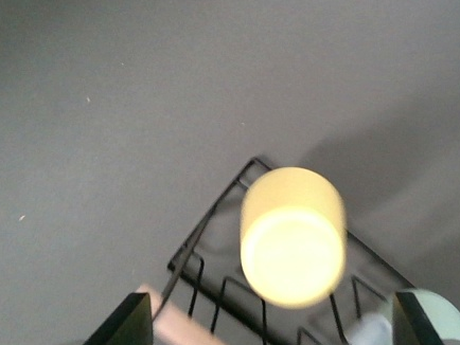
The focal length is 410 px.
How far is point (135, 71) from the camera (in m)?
0.35
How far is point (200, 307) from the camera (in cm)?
38.9
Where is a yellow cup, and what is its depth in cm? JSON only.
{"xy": [294, 235], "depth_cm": 21.8}
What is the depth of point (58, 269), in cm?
37.9
